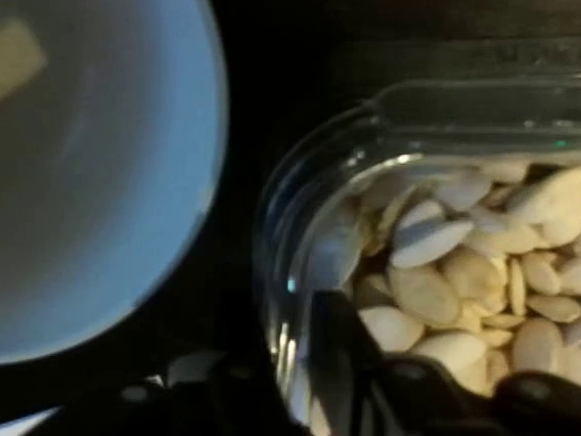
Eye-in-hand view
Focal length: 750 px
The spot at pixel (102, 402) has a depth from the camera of 4 in.
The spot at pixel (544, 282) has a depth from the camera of 8 in.
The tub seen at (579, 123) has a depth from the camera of 8 in.
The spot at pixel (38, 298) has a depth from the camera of 7 in.
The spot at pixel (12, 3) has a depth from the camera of 7 in.
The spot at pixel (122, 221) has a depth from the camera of 7 in.
